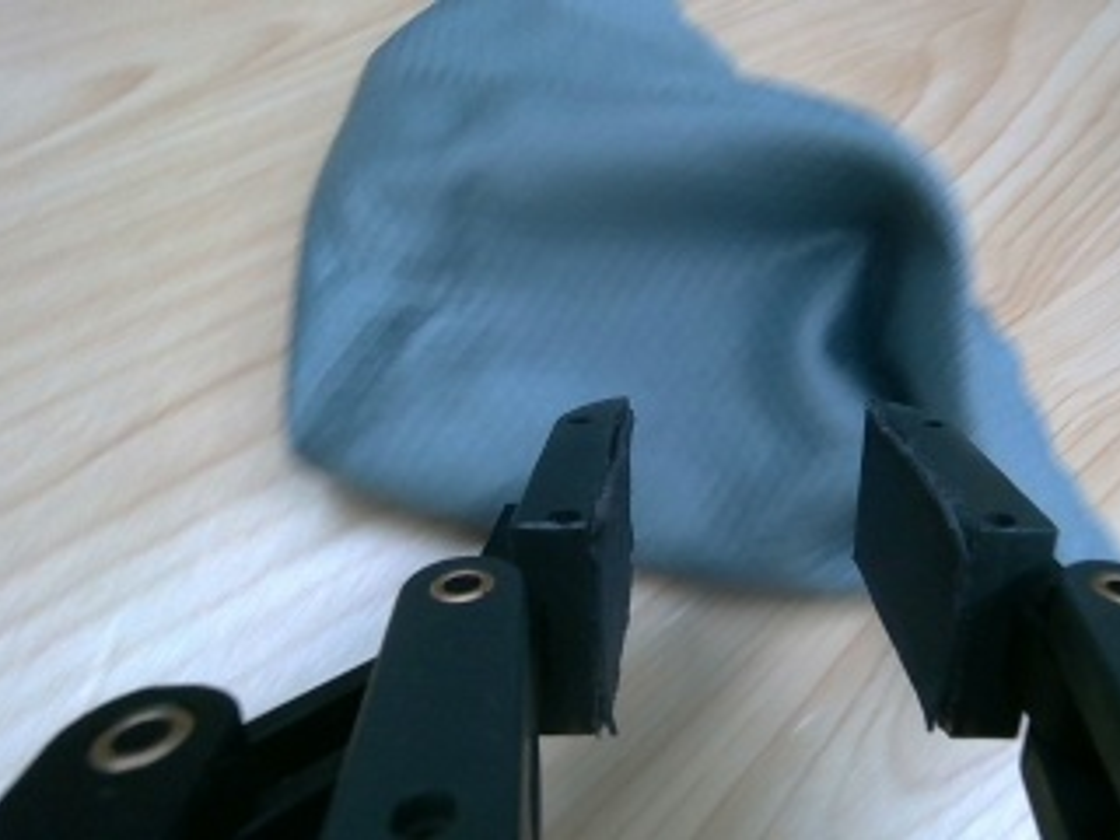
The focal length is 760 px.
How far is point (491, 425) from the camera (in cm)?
12.7
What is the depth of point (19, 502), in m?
0.13
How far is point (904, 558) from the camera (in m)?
0.09
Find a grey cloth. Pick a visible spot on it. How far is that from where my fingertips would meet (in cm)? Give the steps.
Where the fingertips would meet: pixel (737, 471), depth ≈ 11.4 cm
Grey cloth: pixel (614, 222), depth ≈ 15.8 cm
Forward = object depth - fingertip depth = 15.8 - 11.4 = 4.4 cm
Right of the fingertips ≈ -2.2 cm
Down from the fingertips ≈ -4.9 cm
Total distance = sqrt(forward^2 + right^2 + down^2) = sqrt(4.4^2 + (-2.2)^2 + (-4.9)^2) = 6.9 cm
